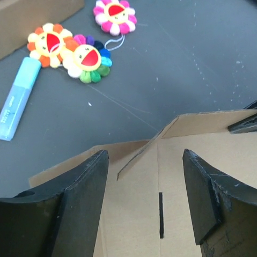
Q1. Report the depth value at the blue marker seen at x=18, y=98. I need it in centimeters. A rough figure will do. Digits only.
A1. 27

